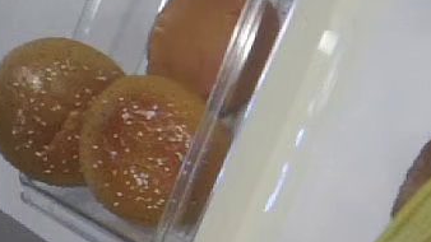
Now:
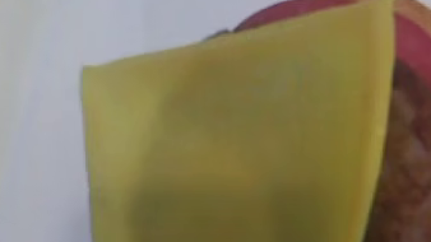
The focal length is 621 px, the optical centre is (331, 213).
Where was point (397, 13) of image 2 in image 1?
out of view
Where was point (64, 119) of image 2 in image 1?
[342, 169]
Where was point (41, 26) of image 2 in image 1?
[336, 113]
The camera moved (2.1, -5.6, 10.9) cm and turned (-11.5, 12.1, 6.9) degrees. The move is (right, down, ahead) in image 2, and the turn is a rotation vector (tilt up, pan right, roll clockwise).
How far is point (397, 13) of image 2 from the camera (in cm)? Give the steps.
In image 1: out of view, so can't triangulate
Depth by eye ≈ 16.1 cm
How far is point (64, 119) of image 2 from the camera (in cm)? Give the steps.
In image 1: (342, 169)
Lens distortion: small
With the camera's turn undone = (342, 169) rotated by (11.5, -12.1, -6.9) degrees = (194, 45)
Parallax in x = 194 − 64 = 130 px
Pixels from centre = 194 − 331 = -137 px
Depth = (focal length × move right − pixels from centre × move ahead) / parallax = (621 × 2.1 − (-137) × 10.9) / 130 = (1304.1 − (-1493.3)) / 130 = 2797.4 / 130 = 21.5 cm
